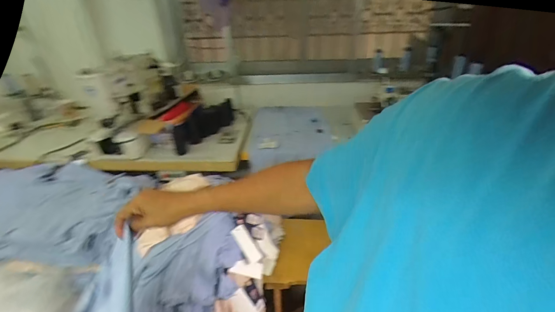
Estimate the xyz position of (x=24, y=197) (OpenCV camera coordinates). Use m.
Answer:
(-0.991, 0.162, 1.089)

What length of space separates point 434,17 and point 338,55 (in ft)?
1.957

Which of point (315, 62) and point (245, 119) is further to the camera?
point (315, 62)

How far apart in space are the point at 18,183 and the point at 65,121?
0.632 meters

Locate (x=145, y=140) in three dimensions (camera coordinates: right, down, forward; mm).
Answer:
(-535, -64, 1131)

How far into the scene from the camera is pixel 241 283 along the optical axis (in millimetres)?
822

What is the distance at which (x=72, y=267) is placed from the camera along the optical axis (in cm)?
90.8

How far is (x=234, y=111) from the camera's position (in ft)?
4.879

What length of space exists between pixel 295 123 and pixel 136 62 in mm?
741

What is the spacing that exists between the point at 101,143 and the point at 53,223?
34.0 cm

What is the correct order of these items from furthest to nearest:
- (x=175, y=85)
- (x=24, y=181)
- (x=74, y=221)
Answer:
1. (x=175, y=85)
2. (x=24, y=181)
3. (x=74, y=221)

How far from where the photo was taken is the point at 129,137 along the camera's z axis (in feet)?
3.580

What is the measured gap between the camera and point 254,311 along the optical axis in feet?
2.785

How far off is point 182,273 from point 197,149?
1.919ft

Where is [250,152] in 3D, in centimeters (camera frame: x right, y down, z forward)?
(-11.6, -1.6, 119.1)

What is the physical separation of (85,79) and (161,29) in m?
0.935

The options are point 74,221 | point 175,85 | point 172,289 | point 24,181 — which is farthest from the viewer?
point 175,85

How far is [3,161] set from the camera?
4.235ft

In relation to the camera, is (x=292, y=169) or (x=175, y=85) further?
(x=175, y=85)

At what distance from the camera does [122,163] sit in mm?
1143

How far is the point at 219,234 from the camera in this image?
0.819 meters

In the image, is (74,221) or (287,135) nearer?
(74,221)

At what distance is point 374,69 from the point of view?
1586 millimetres
